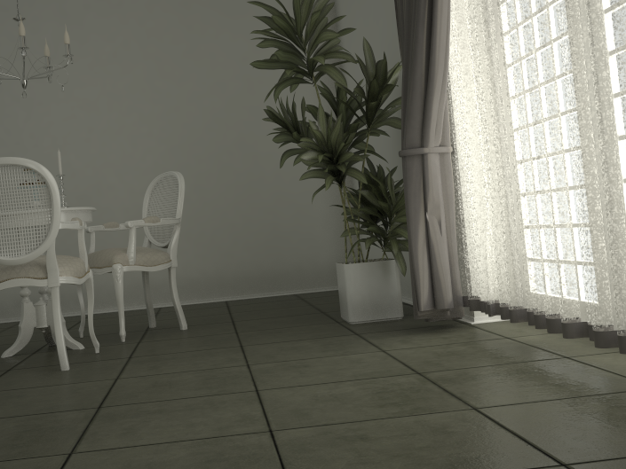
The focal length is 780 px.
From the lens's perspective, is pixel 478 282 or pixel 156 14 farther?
pixel 156 14

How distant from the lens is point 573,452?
193 cm

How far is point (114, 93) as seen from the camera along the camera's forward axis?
22.8 feet

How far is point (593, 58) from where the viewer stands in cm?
256

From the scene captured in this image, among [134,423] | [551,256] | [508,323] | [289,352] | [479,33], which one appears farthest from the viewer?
[508,323]

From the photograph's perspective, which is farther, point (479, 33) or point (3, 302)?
point (3, 302)

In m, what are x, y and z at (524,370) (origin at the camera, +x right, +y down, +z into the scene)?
(0.77, 0.49, 2.94)

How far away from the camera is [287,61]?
14.8ft

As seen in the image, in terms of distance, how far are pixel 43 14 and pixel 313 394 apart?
5.37 m

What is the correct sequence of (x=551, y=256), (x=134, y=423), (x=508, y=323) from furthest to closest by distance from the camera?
(x=508, y=323) > (x=551, y=256) > (x=134, y=423)

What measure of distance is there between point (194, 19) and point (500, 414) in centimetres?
557

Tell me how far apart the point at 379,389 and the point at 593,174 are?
40.7 inches

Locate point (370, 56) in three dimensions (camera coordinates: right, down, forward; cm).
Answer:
(33, -102, 447)

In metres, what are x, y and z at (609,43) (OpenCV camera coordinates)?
(0.95, -0.61, 2.56)

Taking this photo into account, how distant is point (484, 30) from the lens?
3.45 meters

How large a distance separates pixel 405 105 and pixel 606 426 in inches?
88.1

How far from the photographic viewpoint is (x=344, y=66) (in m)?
7.07

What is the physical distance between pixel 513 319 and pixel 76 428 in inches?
74.5

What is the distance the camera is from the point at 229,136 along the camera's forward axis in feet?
23.2

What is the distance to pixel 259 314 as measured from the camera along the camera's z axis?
5661 mm

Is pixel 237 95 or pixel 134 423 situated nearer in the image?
pixel 134 423

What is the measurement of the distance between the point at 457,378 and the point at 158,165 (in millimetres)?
4671

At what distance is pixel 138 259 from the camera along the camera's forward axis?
4823 millimetres
